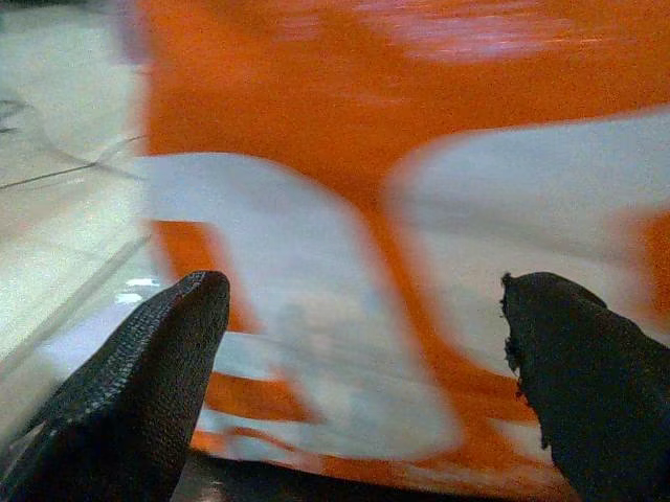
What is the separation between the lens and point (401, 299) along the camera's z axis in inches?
6.68

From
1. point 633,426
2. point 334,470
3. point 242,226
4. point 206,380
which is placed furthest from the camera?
point 334,470

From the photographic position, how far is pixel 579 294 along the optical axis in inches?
3.40

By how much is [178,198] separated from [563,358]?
0.156 m

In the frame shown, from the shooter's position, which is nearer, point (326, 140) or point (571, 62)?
point (571, 62)

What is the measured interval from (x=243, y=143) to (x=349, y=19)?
5.7 centimetres

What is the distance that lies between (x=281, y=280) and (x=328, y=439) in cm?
11.2

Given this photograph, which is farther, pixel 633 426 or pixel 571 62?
pixel 571 62

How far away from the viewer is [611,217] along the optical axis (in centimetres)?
13.1

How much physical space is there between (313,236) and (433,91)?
0.070 meters

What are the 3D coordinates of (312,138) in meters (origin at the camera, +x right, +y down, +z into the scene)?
(-0.007, -0.037, 0.143)

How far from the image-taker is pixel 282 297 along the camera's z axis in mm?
186

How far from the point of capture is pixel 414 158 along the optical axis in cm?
13.5

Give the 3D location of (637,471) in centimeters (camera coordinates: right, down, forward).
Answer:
(4.4, 3.2, 6.1)

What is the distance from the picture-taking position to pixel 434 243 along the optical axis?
15.1 cm

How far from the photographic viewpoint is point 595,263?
0.462 feet

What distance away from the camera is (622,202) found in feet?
0.418

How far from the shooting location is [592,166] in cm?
12.2

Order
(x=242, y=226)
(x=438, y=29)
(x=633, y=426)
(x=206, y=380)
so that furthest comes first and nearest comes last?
(x=242, y=226), (x=438, y=29), (x=206, y=380), (x=633, y=426)

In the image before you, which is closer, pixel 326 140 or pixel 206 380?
pixel 206 380

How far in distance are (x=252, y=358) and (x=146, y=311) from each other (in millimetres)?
143

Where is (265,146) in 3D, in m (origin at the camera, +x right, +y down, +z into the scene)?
(-0.025, -0.036, 0.151)

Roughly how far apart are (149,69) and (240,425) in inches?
7.65
